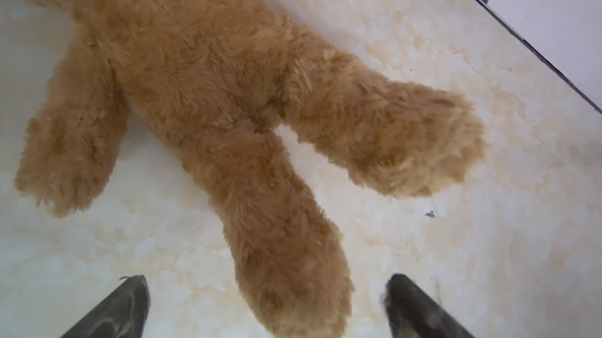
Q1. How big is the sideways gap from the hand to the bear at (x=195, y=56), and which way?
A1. 0.032 m left.

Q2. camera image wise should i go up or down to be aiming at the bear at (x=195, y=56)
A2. Up.

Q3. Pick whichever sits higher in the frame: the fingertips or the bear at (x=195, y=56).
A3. The bear at (x=195, y=56).

